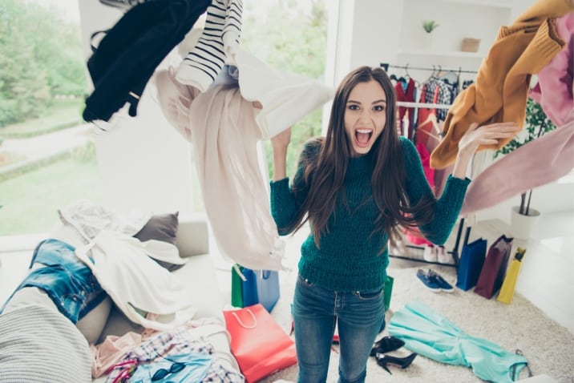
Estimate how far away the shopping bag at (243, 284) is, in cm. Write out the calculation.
Edge pixels: (241, 266), (241, 307)
True size across the line of sight ≈ 25.0 cm
Size in pixels = 307 − 266 = 41 px
Focal length ≈ 360 px
Depth = focal length × true size / size in pixels = 360 × 25.0 / 41 = 219.5 cm
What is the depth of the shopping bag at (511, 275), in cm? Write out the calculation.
Edge pixels: (523, 247), (502, 303)
True size across the line of sight ≈ 38.9 cm
Size in pixels = √((523 − 502)² + (303 − 247)²) = 60 px
Depth = focal length × true size / size in pixels = 360 × 38.9 / 60 = 233.4 cm
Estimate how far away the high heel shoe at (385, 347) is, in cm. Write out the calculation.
Edge pixels: (370, 353), (404, 343)
True size across the line of sight ≈ 19.9 cm
Size in pixels = √((404 − 370)² + (353 − 343)²) = 35 px
Depth = focal length × true size / size in pixels = 360 × 19.9 / 35 = 204.7 cm
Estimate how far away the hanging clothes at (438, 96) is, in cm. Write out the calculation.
Edge pixels: (439, 77), (439, 120)
True size across the line of sight ≈ 30.4 cm
Size in pixels = 120 − 77 = 43 px
Depth = focal length × true size / size in pixels = 360 × 30.4 / 43 = 254.5 cm
